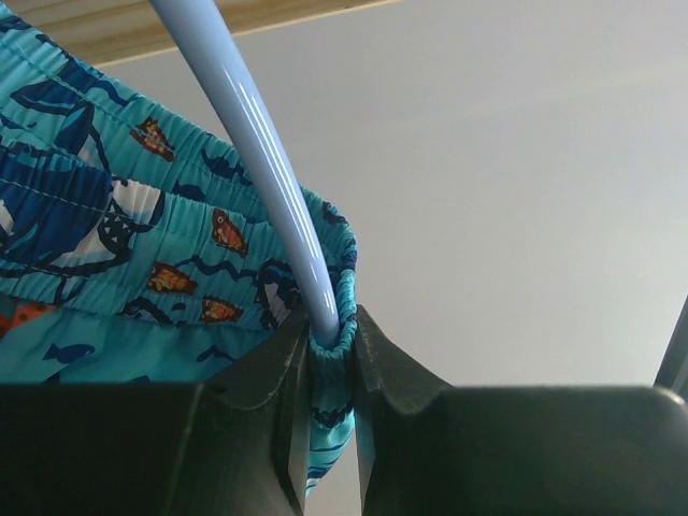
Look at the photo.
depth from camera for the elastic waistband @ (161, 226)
0.143 m
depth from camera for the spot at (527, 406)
0.032 m
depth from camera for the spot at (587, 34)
0.398 m
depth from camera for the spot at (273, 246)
0.151 m
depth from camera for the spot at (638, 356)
0.689 m
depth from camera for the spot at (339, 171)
0.461 m
